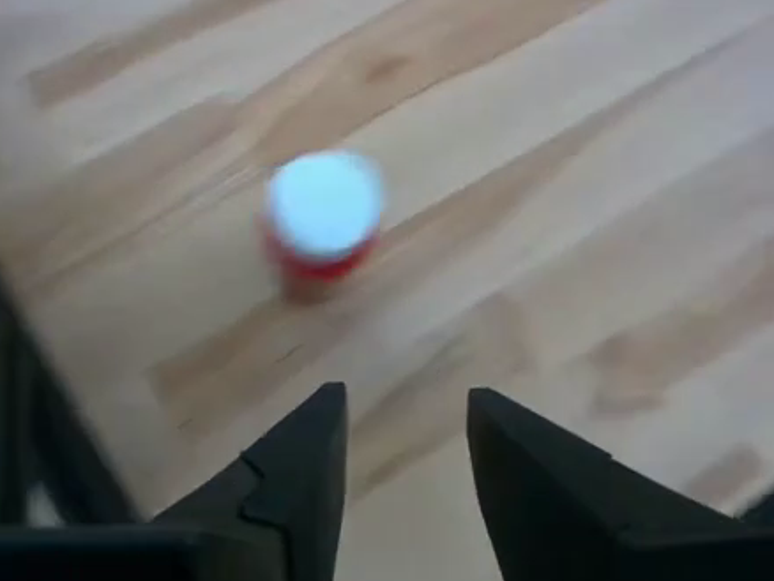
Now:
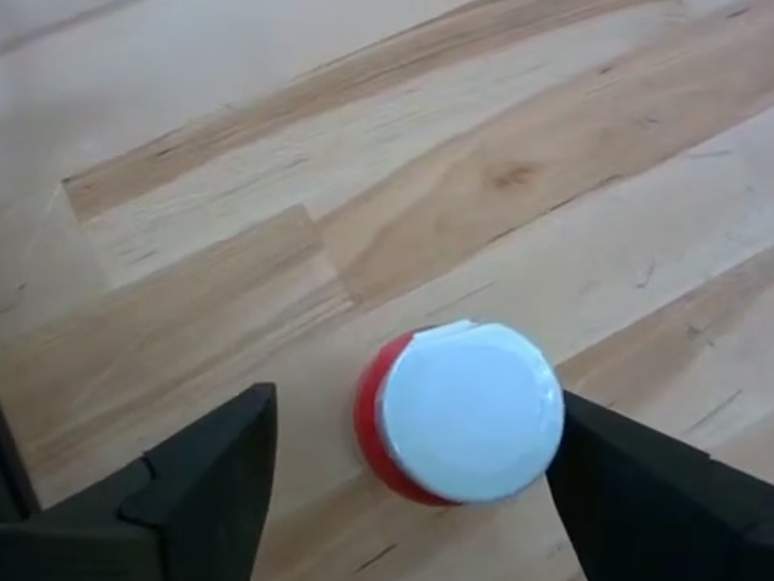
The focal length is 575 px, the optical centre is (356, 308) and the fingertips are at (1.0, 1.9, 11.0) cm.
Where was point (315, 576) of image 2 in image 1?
[243, 370]
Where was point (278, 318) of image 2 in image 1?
[205, 184]
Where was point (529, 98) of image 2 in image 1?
[402, 1]
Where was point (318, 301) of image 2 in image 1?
[236, 169]
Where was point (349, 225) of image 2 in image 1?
[259, 108]
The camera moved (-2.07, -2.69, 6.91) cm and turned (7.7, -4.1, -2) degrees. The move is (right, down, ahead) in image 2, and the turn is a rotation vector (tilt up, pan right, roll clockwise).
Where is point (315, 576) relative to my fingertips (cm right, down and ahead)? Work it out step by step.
In image 1: (243, 370)
Lens distortion: small
With the camera's turn undone = (243, 370) rotated by (-7.7, 4.1, 2) degrees = (280, 445)
Disparity in y = 445 - 576 = -131 px
Pixels from centre = 445 - 308 = 137 px
Depth = (focal length · move down - pixels from centre · move ahead) / disparity = (575 · (-2.69) - 137 · 6.91) / (-131) = (-1546.75 - 946.67) / (-131) = -2493.42 / (-131) = 19.0 cm
Right of the camera = (x - centre x) · depth / focal length = (315 - 356) · 19.0 / 575 = -1.4 cm
Down from the camera = (y - centre y) · depth / focal length = (576 - 308) · 19.0 / 575 = 8.9 cm
Offset = (right, down, depth) - fingertips = (-1.4, 8.9, 19.0) - (1.0, 1.9, 11.0) = (-2.4, 7.0, 8.0) cm
If I closed now, would that point be between the fingertips? no
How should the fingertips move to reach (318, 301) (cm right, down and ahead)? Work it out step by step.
In image 1: (236, 169)
Lens distortion: small
With the camera's turn undone = (236, 169) rotated by (-7.7, 4.1, 2) degrees = (284, 247)
Disparity in y = 247 - 301 = -54 px
Pixels from centre = 247 - 308 = -61 px
Depth = (focal length · move down - pixels from centre · move ahead) / disparity = (575 · (-2.69) - (-61) · 6.91) / (-54) = (-1546.75 - (-421.51)) / (-54) = -1125.24 / (-54) = 20.8 cm
Right of the camera = (x - centre x) · depth / focal length = (318 - 356) · 20.8 / 575 = -1.4 cm
Down from the camera = (y - centre y) · depth / focal length = (301 - 308) · 20.8 / 575 = -0.3 cm
Offset = (right, down, depth) - fingertips = (-1.4, -0.3, 20.8) - (1.0, 1.9, 11.0) = (-2.4, -2.2, 9.8) cm
If I closed now, would that point be between the fingertips? no
